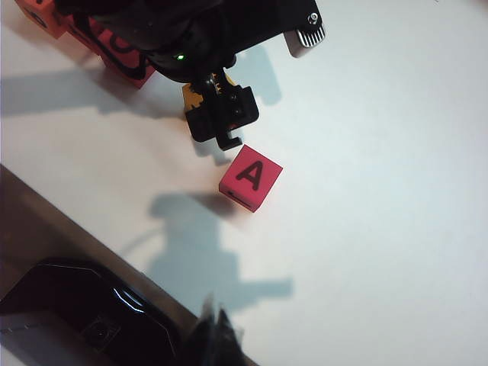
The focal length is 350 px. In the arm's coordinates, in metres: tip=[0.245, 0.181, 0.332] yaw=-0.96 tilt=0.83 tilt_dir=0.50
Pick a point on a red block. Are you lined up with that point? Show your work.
Red block: at (119, 47)
Going straight down, the gripper lands at: (208, 287)
Offset right in the image ≈ -0.113 m
Offset up in the image ≈ 0.256 m
Image right, in the arm's axes = (cos(yaw), sin(yaw)) = (cos(-0.96), sin(-0.96)) = (0.574, -0.819)
Image up, in the arm's axes = (-sin(yaw), cos(yaw)) = (0.819, 0.574)
Move = offset right * image right + offset up * image up = -0.113 * (0.574, -0.819) + 0.256 * (0.819, 0.574) = (0.145, 0.239) m
New position = tip + move = (0.245, 0.181) + (0.145, 0.239) = (0.390, 0.420) m
Distance to move = sqrt(0.145^2 + 0.239^2) = 0.280 m
Lined up (within 0.02 m)? 0.280 >= 0.02, so no
